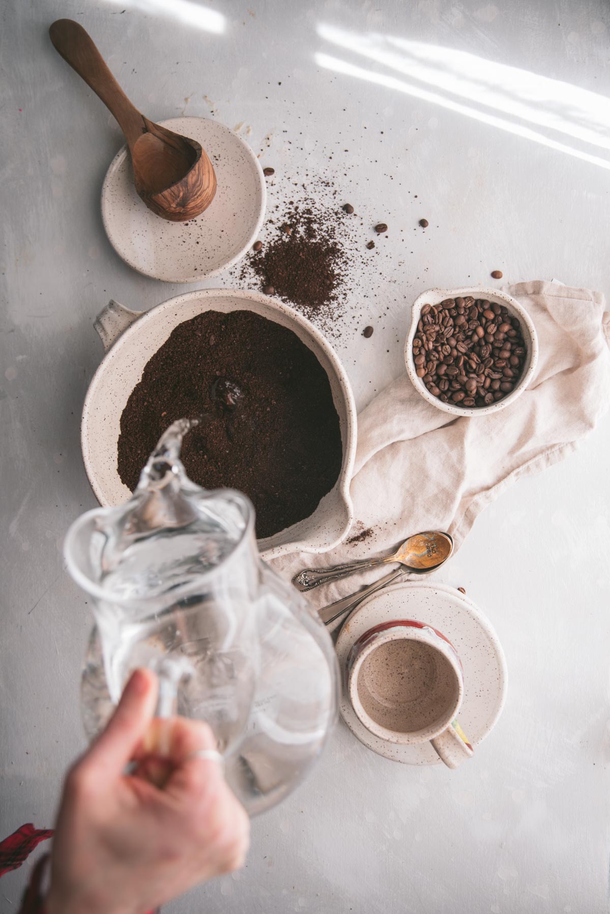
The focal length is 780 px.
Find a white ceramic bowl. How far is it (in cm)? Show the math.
Position in the image: (130, 366)
Edges: (94, 325), (349, 478)
Span in pixels = √((349 − 94)² + (478 − 325)²) = 297 px
Physical span ≈ 24.3 cm
Distance from the camera = focal length × physical span ÷ span in pixels = 780 × 24.3 ÷ 297 = 63.8 cm
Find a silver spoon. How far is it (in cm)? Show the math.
Position in the image: (406, 556)
Edges: (293, 583), (452, 545)
Span in pixels = √((452 − 293)² + (583 − 545)²) = 163 px
Physical span ≈ 14.4 cm
Distance from the camera = focal length × physical span ÷ span in pixels = 780 × 14.4 ÷ 163 = 68.9 cm
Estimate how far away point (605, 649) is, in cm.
73.6
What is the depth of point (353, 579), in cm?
68.7
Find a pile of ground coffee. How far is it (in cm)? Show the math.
Position in the image: (242, 411)
Edges: (153, 357), (336, 481)
Span in pixels = √((336 − 153)² + (481 − 357)²) = 221 px
Physical span ≈ 18.6 cm
Distance from the camera = focal length × physical span ÷ span in pixels = 780 × 18.6 ÷ 221 = 65.6 cm
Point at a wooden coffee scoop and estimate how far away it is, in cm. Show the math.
Position in the image: (147, 142)
Edges: (58, 19), (200, 211)
Span in pixels = √((200 − 58)² + (211 − 19)²) = 239 px
Physical span ≈ 20.0 cm
Distance from the camera = focal length × physical span ÷ span in pixels = 780 × 20.0 ÷ 239 = 65.3 cm
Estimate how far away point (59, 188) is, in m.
0.69
